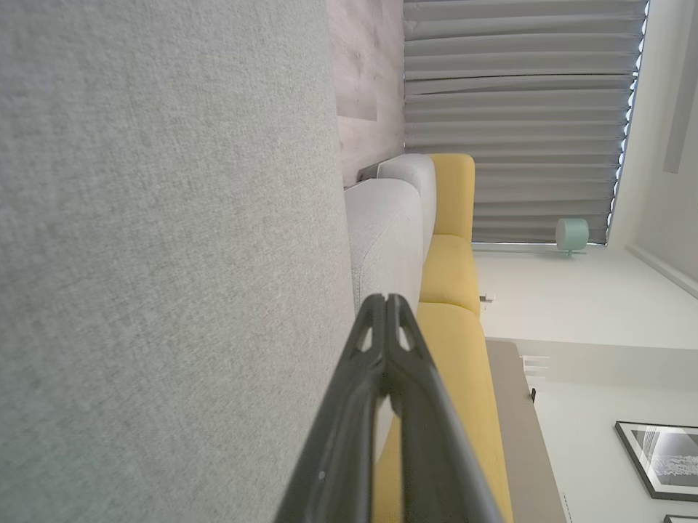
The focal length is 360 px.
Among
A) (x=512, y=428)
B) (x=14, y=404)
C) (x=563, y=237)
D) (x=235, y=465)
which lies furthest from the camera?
(x=563, y=237)

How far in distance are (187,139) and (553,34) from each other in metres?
3.74

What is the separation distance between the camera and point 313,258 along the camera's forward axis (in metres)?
0.31

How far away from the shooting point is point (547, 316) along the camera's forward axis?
208.5 centimetres

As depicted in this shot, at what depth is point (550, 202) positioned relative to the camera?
10.801 ft

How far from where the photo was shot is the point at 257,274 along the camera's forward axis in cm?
22.3

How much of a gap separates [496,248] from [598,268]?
90.2 cm

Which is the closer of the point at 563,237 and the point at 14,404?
the point at 14,404

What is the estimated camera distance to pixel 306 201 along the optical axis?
0.30 metres

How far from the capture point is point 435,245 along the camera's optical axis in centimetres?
253.6

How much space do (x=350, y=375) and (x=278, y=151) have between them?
0.21 metres

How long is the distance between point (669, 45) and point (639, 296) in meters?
2.13

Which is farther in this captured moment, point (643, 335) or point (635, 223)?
point (635, 223)

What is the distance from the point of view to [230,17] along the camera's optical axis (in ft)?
0.67

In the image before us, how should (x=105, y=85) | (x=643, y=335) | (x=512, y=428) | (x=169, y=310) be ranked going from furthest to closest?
(x=643, y=335) > (x=512, y=428) > (x=169, y=310) > (x=105, y=85)

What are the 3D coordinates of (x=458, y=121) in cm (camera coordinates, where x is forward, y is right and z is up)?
(329.4, 102.8, 131.7)

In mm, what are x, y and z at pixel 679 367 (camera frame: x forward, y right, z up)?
(1681, 1777, -568)

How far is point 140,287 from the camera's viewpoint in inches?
5.73

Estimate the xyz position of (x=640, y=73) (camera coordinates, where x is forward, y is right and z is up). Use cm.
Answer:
(273.5, 244.0, 159.6)

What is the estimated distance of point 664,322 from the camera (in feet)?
6.22

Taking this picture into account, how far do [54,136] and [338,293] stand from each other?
0.955ft

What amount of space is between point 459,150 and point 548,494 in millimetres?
2988

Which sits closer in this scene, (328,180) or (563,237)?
(328,180)
